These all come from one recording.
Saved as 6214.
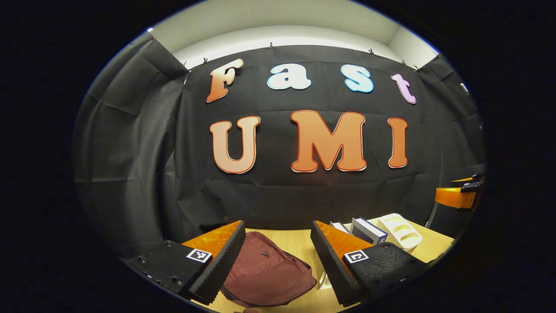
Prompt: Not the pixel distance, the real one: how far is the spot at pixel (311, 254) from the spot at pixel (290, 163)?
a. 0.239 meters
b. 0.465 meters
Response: b

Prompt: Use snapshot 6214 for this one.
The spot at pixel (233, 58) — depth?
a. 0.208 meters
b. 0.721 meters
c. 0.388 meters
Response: b

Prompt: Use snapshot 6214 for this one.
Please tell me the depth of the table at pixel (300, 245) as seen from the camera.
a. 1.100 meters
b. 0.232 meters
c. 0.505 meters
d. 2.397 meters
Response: c

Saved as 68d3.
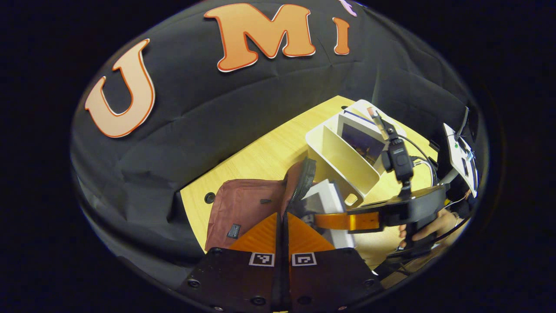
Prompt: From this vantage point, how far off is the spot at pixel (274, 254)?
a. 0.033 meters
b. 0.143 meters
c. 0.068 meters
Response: c

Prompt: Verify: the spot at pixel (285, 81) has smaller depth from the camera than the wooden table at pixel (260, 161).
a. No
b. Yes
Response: b

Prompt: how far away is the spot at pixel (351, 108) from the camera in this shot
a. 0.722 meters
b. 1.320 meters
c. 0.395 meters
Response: c

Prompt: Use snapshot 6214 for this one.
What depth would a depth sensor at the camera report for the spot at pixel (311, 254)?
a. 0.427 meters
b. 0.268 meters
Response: a

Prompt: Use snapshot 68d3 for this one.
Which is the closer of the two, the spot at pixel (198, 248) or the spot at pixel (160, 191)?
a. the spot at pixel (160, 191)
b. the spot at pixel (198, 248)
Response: a

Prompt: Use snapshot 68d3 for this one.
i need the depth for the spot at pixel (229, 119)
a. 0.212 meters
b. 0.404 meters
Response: b

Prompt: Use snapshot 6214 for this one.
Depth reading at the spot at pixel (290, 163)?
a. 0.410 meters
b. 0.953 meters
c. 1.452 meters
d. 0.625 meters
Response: d

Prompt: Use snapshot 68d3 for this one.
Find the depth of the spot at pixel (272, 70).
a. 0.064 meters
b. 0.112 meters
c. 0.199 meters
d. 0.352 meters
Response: d

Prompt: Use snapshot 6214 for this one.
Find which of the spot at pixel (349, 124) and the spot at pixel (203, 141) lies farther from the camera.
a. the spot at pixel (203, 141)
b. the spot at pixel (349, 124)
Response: a

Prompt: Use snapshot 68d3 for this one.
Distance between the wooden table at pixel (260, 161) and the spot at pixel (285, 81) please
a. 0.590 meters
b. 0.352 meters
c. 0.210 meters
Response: b

